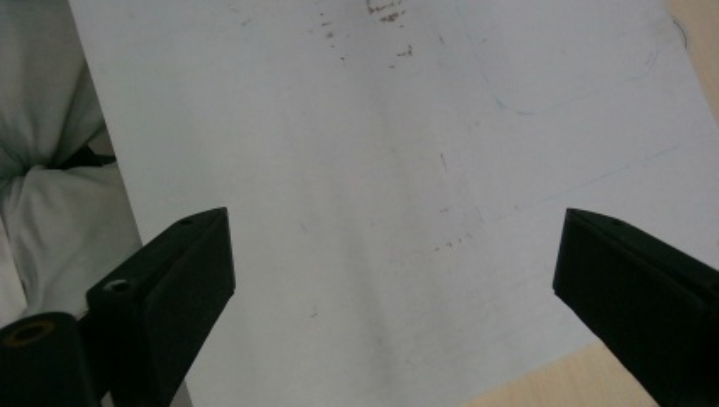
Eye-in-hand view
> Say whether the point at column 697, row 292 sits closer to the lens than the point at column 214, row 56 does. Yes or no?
yes
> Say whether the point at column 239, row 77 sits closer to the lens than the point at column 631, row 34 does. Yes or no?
yes
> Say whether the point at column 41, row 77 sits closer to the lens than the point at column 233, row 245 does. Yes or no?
no
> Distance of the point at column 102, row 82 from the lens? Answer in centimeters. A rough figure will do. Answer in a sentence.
I'd estimate 28 cm.
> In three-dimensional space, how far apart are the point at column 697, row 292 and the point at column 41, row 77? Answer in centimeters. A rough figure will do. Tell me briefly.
Just about 56 cm.
